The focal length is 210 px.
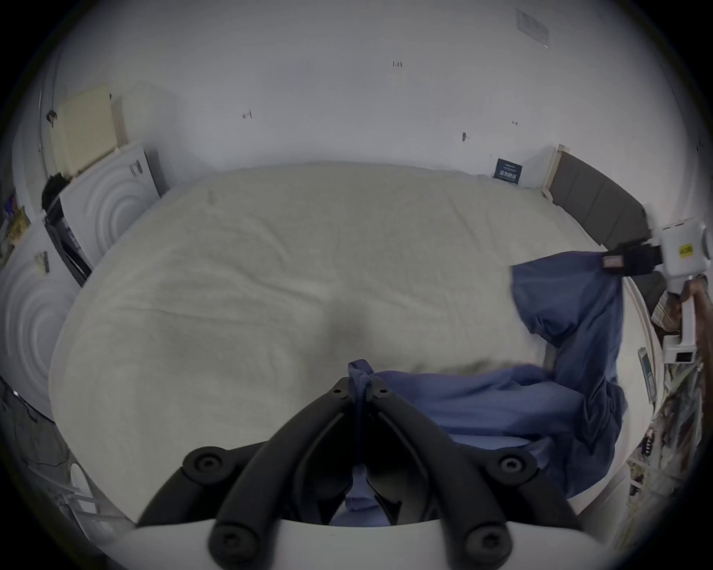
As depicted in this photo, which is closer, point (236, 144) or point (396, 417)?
point (396, 417)

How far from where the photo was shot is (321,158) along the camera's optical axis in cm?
82.3

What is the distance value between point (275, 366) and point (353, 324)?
0.110m

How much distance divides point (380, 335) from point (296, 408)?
0.134 meters

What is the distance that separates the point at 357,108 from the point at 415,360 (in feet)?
3.039

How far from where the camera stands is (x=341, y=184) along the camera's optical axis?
0.584m

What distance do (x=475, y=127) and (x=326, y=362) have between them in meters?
1.093

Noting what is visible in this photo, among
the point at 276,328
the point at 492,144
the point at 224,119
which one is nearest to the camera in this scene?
the point at 276,328

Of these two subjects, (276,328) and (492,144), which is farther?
(492,144)

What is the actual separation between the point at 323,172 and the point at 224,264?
1.657ft

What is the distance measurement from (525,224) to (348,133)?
0.765 metres

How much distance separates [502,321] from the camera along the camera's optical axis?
27.6 cm

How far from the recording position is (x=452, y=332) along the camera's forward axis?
266 millimetres

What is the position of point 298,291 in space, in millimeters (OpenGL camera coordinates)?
(-86, -8, -301)

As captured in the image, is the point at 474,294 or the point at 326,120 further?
the point at 326,120

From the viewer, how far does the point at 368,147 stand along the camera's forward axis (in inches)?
31.33

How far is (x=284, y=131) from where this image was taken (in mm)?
725

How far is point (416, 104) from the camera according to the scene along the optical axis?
64.7cm

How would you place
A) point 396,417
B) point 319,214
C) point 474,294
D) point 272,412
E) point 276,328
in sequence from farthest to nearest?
point 319,214 → point 474,294 → point 276,328 → point 272,412 → point 396,417

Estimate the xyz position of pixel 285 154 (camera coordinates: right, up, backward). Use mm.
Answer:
(-323, 592, -802)

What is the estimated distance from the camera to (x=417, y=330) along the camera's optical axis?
0.267 meters

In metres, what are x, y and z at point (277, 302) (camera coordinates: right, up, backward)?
(-0.113, -0.024, -0.287)

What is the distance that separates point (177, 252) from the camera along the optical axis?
359 millimetres
